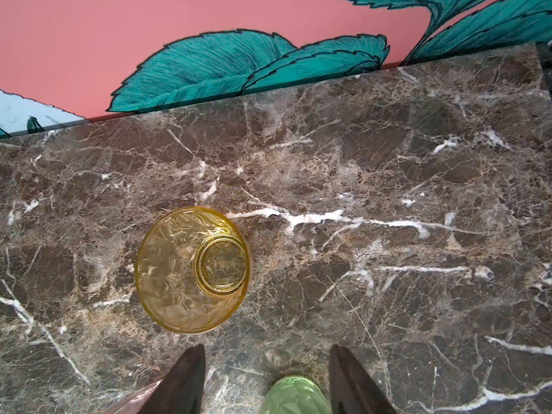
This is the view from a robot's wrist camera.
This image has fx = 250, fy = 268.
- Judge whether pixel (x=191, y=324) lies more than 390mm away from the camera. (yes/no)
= no
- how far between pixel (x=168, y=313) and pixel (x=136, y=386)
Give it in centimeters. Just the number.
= 14
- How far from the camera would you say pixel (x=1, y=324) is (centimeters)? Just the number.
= 26
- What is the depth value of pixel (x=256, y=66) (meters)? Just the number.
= 0.28
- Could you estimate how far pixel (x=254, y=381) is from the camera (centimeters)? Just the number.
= 24
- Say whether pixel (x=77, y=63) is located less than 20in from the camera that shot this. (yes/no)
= yes
